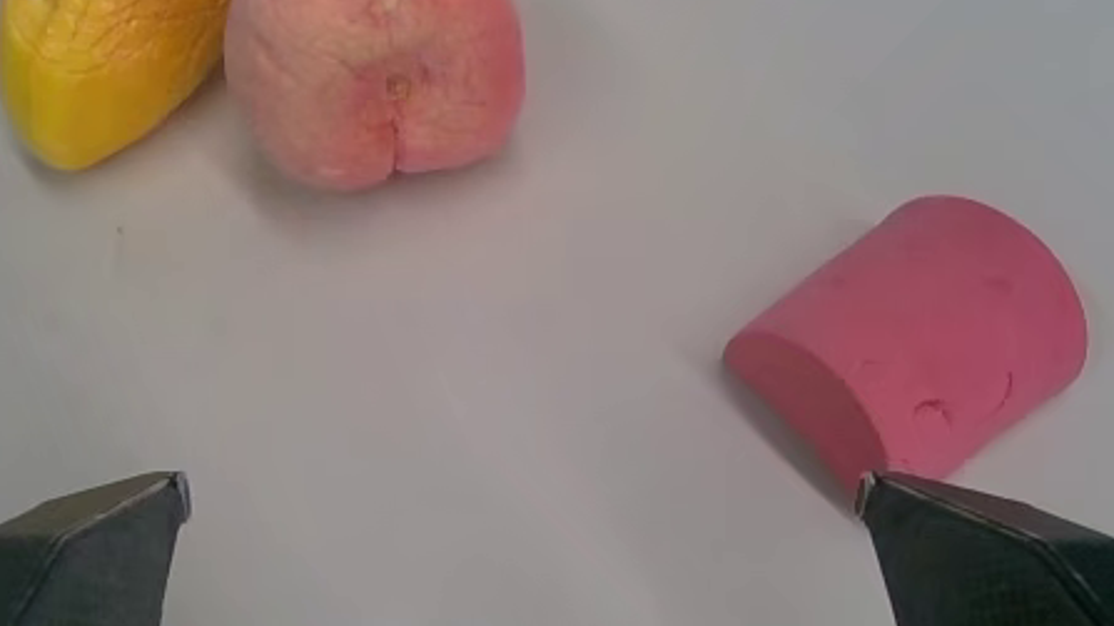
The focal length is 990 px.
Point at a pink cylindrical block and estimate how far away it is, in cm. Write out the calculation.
Pixel: (913, 332)
Edge pixels: (799, 436), (1047, 248)
Apparent span = sqrt((1047 - 799)^2 + (436 - 248)^2) = 311 px
True span ≈ 5.8 cm
Distance = focal length * true span / apparent span = 990 * 5.8 / 311 = 18.5 cm
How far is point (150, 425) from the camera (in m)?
0.225
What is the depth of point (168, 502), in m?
0.097
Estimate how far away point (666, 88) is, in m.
0.248
